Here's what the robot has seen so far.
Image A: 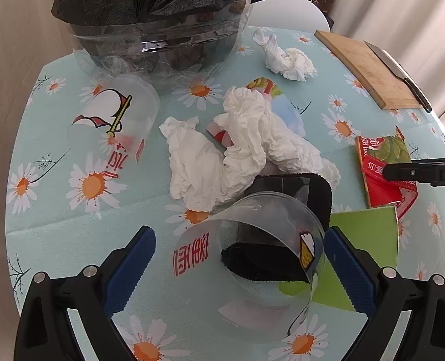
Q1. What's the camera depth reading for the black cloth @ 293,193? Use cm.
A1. about 14.1cm

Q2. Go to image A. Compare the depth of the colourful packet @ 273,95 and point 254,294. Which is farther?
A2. the colourful packet @ 273,95

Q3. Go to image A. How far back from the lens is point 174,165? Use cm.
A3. about 17.2cm

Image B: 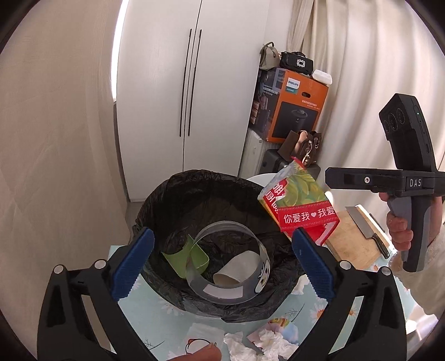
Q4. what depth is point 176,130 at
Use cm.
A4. about 117.5cm

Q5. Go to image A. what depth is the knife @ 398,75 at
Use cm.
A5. about 34.6cm

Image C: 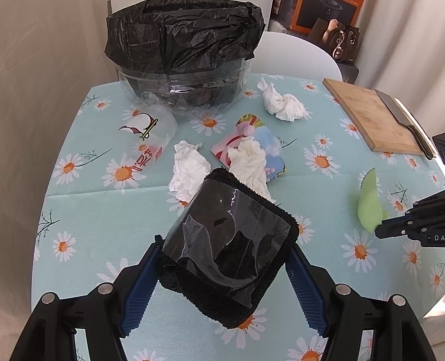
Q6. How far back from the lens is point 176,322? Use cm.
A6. about 17.9cm

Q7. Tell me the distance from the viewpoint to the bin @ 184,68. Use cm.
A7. about 22.9cm

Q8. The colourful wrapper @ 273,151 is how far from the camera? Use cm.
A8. about 27.2cm

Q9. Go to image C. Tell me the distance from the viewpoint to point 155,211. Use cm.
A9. about 25.0cm

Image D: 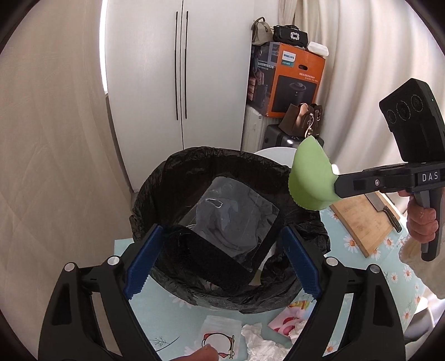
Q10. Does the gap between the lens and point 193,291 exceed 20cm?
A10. no

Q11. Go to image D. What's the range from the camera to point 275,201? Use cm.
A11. about 29.9cm

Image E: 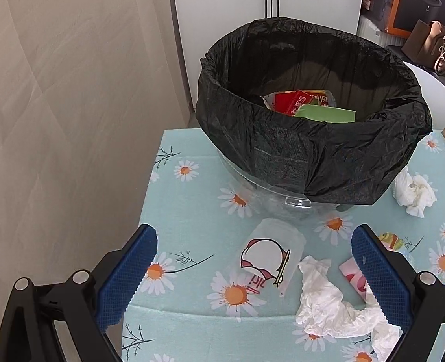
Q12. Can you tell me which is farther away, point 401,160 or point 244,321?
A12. point 244,321

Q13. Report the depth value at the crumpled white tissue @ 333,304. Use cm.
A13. about 22.4cm

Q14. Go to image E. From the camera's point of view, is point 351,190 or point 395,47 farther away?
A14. point 395,47

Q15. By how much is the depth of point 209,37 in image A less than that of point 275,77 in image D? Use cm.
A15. 71.2cm

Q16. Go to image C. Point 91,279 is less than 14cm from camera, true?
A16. no

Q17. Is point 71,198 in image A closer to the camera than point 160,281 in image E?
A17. yes

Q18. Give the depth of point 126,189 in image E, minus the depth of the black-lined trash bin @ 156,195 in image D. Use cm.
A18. 45.8cm

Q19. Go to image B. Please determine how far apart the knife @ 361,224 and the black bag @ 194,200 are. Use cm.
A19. about 62.6cm

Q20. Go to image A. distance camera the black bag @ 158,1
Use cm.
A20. about 10.0cm

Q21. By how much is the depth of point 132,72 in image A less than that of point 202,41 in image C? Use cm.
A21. 3.9cm

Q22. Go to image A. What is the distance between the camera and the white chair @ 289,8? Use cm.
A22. about 39.7cm

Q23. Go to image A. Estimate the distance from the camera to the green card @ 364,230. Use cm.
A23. about 12.3cm

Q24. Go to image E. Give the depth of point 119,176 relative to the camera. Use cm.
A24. about 64.9cm

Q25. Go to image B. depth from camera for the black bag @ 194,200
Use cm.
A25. about 34.4cm

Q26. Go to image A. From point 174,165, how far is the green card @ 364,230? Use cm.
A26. about 15.9cm

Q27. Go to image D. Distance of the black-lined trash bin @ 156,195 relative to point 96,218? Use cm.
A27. about 58.4cm

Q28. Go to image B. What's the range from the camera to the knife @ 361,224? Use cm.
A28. about 48.4cm

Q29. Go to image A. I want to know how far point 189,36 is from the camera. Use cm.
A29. about 15.1cm

